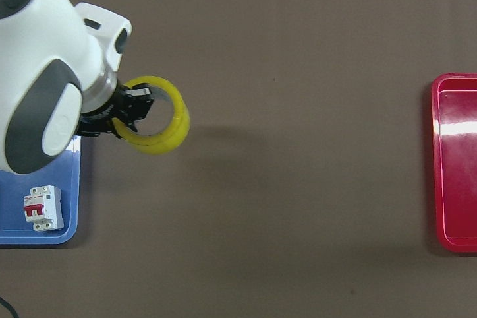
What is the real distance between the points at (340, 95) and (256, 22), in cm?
22.0
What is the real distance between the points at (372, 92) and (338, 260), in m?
0.33
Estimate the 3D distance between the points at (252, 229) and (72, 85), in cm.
50.6
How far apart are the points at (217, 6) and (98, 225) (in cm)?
48.0
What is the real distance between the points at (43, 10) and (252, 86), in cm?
52.8
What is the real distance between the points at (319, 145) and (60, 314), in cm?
56.8
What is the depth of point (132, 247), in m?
0.84
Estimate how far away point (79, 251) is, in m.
0.84
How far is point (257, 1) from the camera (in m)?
0.90
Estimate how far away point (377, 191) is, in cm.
85.2
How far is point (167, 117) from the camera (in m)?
0.88
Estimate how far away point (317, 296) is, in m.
0.84
